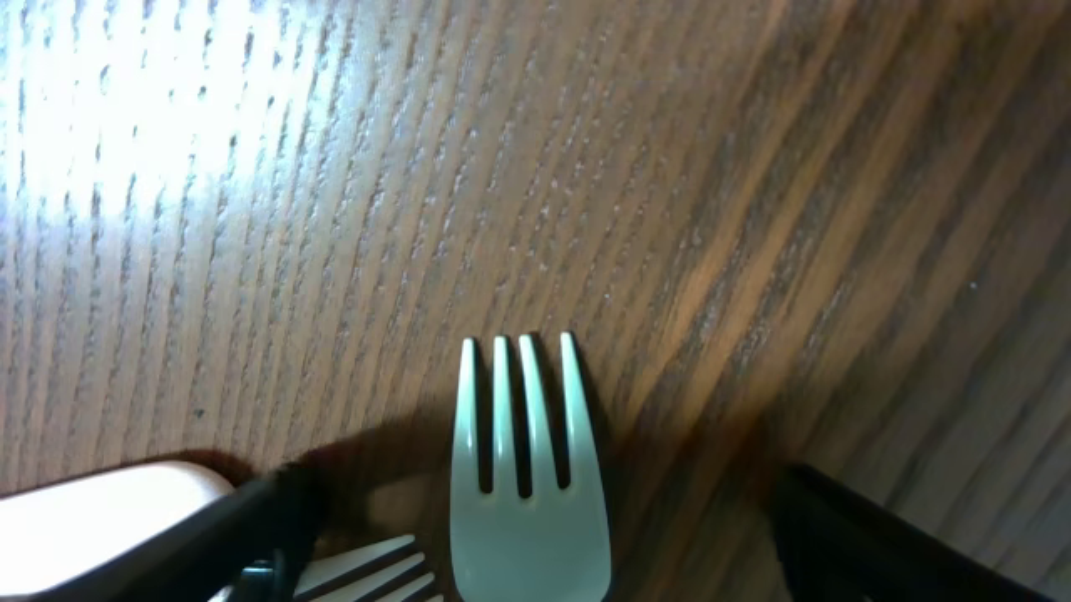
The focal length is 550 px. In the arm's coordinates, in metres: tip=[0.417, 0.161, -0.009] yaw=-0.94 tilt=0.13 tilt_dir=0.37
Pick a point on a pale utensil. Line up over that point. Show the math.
Pale utensil: pixel (529, 544)
Going straight down, the gripper lands at: (534, 493)
Error right in the picture ≈ -0.001 m
Error up in the picture ≈ -0.008 m
Picture right, in the arm's axes = (cos(yaw), sin(yaw)) = (cos(-0.94), sin(-0.94)) = (0.590, -0.808)
Picture up, in the arm's axes = (-sin(yaw), cos(yaw)) = (0.808, 0.590)
Move = error right · picture right + error up · picture up = -0.001 · (0.590, -0.808) + (-0.008) · (0.808, 0.590) = (-0.007, -0.004) m
New position = tip + move = (0.417, 0.161) + (-0.007, -0.004) = (0.410, 0.157) m
Length of the move = √((-0.007)² + (-0.004)²) = 0.008 m
Lined up already (within 0.02 m)? 0.008 < 0.02, so yes
